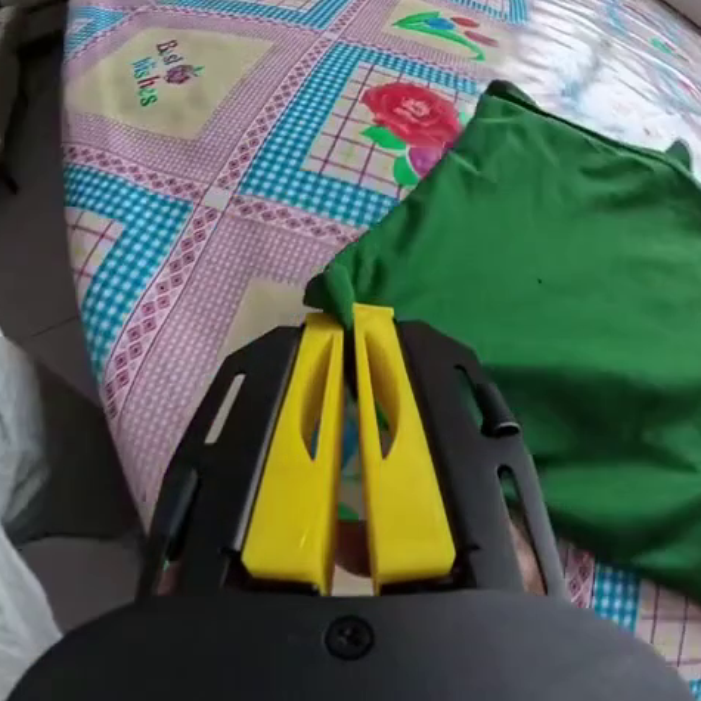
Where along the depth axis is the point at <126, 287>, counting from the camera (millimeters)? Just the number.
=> 239
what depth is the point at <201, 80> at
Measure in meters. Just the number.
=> 0.331
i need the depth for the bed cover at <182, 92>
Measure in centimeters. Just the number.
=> 32.1
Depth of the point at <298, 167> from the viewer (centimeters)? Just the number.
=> 29.4
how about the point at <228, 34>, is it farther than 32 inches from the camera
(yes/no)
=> No.
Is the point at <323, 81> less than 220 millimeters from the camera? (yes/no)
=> No.
